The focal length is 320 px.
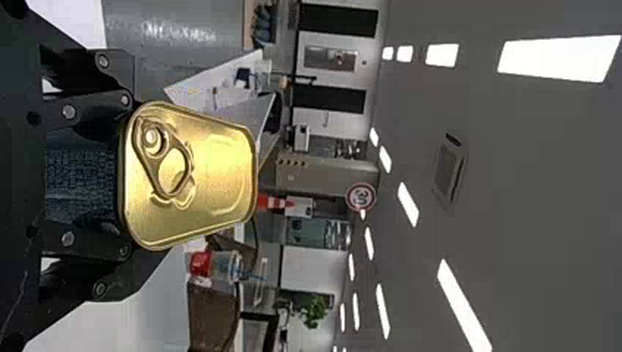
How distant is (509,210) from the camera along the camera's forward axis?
2.693m

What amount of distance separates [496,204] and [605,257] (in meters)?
1.124

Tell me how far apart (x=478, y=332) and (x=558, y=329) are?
1012mm

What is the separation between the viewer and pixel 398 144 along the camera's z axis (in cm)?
681.8

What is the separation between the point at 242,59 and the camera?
1.394 meters

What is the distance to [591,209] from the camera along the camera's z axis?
6.225ft

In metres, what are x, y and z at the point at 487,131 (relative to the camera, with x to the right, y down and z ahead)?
(1.781, -0.441, 3.187)

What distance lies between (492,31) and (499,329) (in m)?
2.935

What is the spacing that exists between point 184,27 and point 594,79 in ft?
9.783

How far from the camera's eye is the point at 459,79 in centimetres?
401.1

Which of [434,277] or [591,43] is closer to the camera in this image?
[591,43]

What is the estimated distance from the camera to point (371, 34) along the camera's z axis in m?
9.874

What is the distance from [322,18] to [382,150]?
4.768 m

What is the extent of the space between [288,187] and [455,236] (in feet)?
18.108

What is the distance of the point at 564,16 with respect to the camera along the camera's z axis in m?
2.319

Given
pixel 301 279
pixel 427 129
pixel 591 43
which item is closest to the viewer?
pixel 591 43

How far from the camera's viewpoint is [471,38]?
150.34 inches

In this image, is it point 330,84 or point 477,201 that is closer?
point 477,201

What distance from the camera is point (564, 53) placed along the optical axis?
2.205 metres

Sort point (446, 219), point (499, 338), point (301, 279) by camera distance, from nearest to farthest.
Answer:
point (499, 338)
point (446, 219)
point (301, 279)

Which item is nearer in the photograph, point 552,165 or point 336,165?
point 552,165

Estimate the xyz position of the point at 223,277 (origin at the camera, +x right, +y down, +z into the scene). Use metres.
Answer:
(-0.262, 0.309, 0.946)

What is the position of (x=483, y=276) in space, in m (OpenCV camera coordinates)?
(1.642, 0.972, 3.010)
